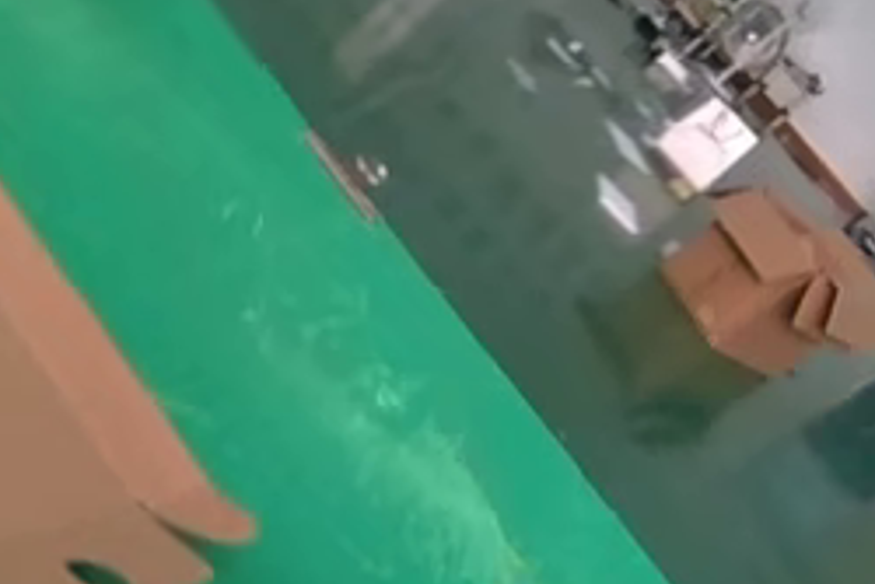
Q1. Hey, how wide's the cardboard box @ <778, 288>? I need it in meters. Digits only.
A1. 0.49

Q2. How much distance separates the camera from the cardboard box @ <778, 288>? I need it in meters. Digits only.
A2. 3.75

